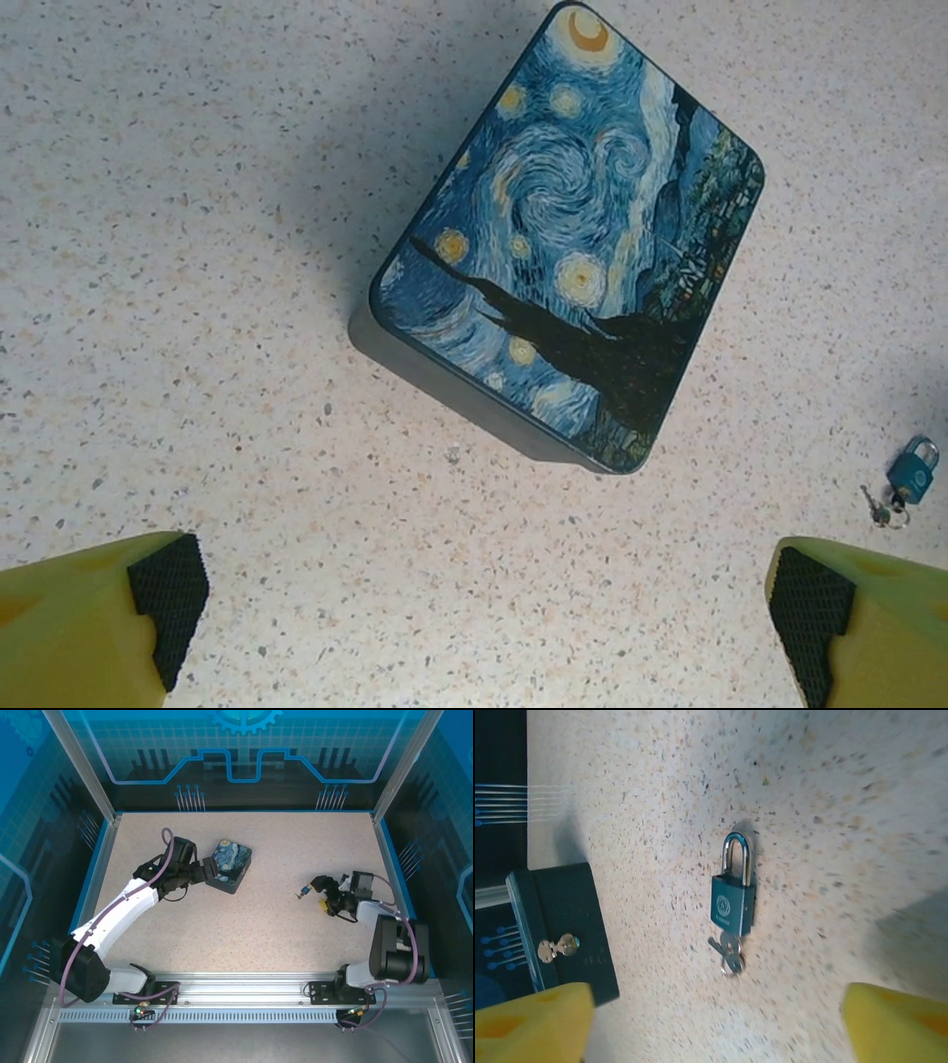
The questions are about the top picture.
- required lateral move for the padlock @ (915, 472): right
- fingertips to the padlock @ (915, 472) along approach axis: 23.7cm
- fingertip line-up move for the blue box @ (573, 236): 3.6cm to the right, then 0.9cm up
